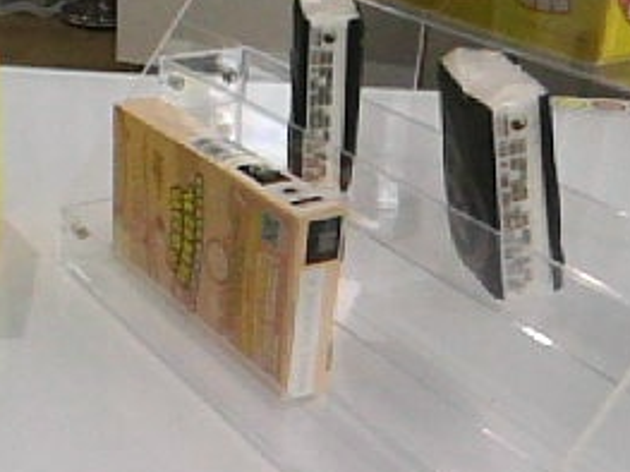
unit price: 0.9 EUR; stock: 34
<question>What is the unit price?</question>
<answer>0.9 EUR</answer>
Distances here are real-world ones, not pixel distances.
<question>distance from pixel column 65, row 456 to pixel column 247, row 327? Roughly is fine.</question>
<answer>10 cm</answer>
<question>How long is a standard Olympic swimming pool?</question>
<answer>50 metres</answer>
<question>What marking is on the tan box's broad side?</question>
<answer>Yellow lettering with dark outlines</answer>
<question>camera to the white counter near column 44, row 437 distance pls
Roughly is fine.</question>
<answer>45 cm</answer>
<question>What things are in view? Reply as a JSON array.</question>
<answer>["tan box", "black and white package", "black and white package", "clear plastic rack", "white surface", "yellow object"]</answer>
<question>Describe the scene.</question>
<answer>A tan box with yellow lettering stands in a clear plastic rack on a white surface. Two black and white packages stand upright behind it. Part of something yellow shows at the top right.</answer>
